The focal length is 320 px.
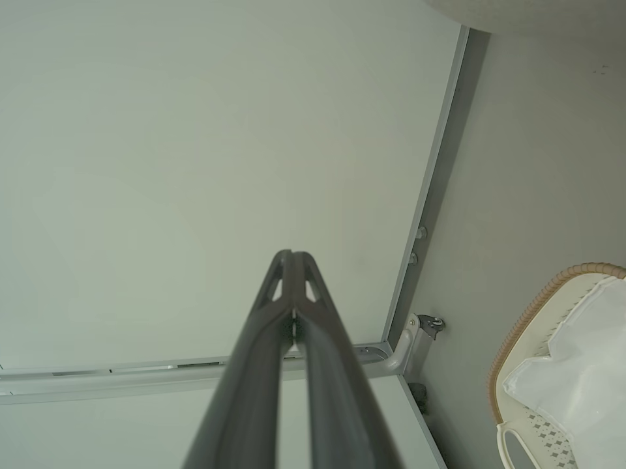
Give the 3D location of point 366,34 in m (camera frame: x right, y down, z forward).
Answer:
(0.101, -0.376, 0.604)

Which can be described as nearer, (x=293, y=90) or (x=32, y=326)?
(x=293, y=90)

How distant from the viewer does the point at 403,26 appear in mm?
607

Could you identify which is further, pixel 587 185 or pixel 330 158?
pixel 330 158

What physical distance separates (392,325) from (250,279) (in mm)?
507

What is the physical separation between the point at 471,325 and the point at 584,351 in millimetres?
328

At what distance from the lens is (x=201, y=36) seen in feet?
1.83

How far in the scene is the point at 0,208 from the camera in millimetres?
619

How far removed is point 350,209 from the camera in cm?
79.3

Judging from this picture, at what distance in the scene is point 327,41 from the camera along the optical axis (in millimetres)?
599

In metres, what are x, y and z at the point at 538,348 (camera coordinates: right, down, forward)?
(0.305, 0.155, 0.454)

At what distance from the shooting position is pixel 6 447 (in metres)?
0.63

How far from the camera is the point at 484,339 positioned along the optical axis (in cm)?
71.5

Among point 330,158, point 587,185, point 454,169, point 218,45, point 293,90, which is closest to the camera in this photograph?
point 587,185

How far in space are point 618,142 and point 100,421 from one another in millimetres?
1129

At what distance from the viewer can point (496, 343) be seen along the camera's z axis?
68.2cm

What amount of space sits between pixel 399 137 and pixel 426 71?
135 millimetres

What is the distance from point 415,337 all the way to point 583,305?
0.51 meters

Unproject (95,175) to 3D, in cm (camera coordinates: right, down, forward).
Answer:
(-46.1, -12.6, 63.3)

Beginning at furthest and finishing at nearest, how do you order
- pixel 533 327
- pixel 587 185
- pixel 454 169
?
1. pixel 454 169
2. pixel 587 185
3. pixel 533 327

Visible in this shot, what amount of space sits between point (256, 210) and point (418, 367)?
67.9 cm

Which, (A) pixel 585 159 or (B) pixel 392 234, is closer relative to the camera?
(A) pixel 585 159

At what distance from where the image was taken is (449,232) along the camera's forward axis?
2.705 ft
